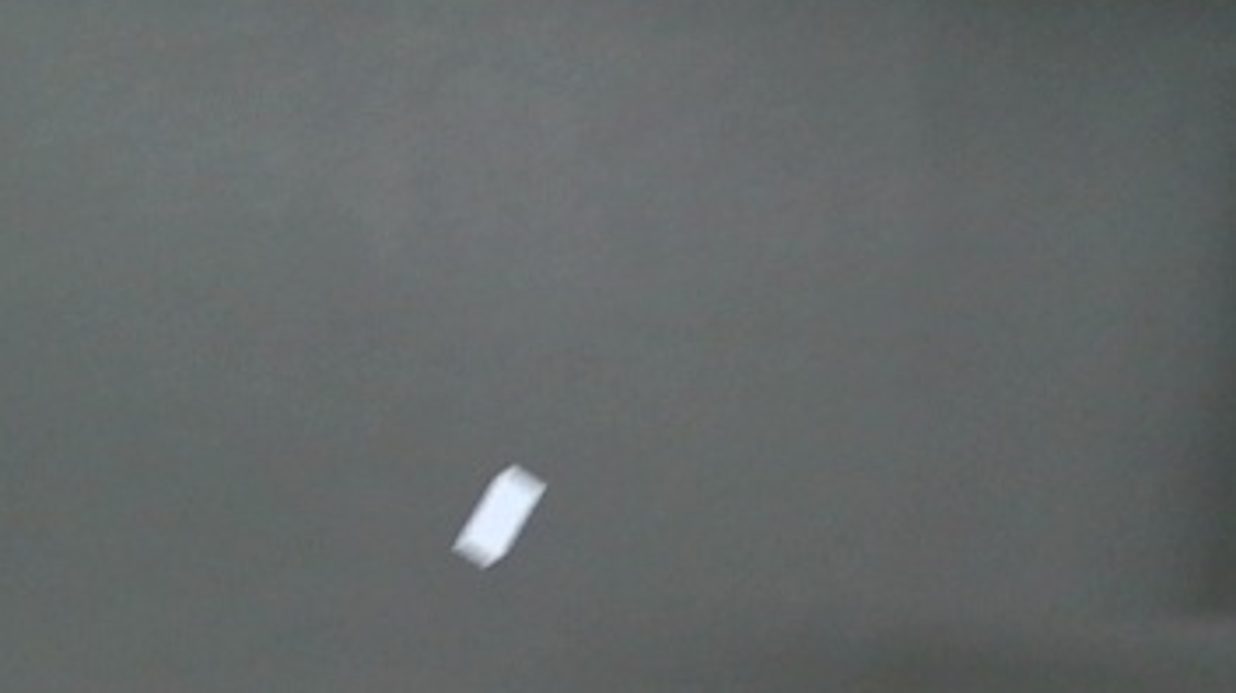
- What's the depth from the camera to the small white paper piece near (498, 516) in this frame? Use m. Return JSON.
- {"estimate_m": 0.567}
